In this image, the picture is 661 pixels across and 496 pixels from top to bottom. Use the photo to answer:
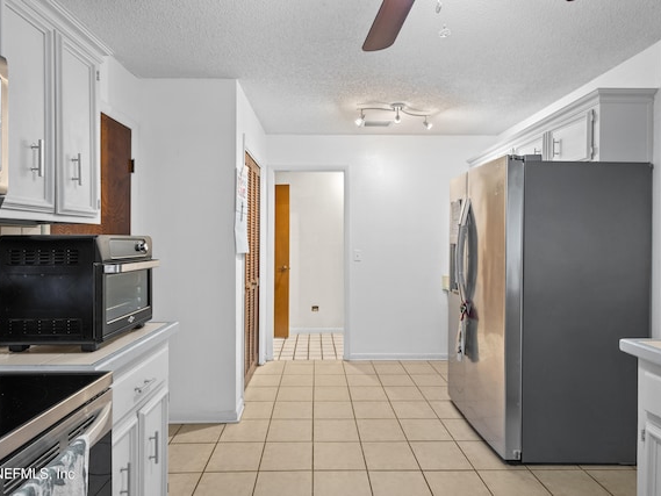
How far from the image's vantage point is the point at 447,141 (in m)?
5.03

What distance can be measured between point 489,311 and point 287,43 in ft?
6.31

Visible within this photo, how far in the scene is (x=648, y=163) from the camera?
2.71m

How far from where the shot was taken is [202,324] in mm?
3250

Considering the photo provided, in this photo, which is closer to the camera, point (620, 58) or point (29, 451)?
point (29, 451)

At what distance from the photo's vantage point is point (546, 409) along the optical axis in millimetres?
2608

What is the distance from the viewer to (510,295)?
2.59 metres

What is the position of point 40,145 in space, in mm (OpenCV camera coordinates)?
(-1020, -359, 1649)

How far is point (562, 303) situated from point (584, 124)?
111cm

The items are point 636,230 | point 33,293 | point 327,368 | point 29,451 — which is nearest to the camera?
point 29,451

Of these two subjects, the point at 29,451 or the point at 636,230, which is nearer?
the point at 29,451

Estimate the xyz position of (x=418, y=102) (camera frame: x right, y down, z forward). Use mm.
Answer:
(716, -1180, 3889)

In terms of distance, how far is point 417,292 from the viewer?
16.4 ft

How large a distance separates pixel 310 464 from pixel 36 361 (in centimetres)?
165

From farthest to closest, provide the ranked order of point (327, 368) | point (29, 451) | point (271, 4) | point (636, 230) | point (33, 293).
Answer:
point (327, 368) > point (636, 230) > point (271, 4) > point (33, 293) > point (29, 451)

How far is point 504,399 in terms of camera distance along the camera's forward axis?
2.60m

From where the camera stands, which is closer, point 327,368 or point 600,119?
point 600,119

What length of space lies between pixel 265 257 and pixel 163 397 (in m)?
3.02

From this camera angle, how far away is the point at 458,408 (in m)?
3.47

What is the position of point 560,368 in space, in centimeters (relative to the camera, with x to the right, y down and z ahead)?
(125, 66, 262)

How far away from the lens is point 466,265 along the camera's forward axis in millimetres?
3086

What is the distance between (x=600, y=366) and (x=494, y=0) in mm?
1964

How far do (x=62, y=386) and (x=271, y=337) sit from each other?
3.75 meters
